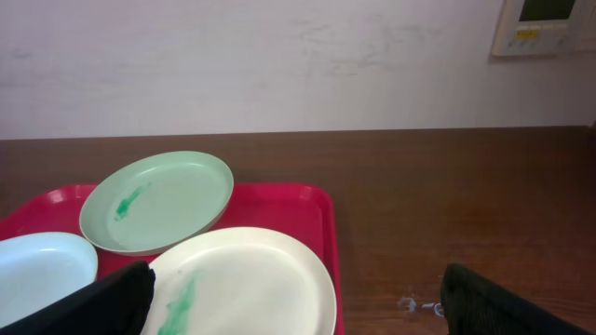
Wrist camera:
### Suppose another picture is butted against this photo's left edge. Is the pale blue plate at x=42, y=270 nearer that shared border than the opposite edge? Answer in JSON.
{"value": "yes"}

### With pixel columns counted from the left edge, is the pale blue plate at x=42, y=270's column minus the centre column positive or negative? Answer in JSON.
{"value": "negative"}

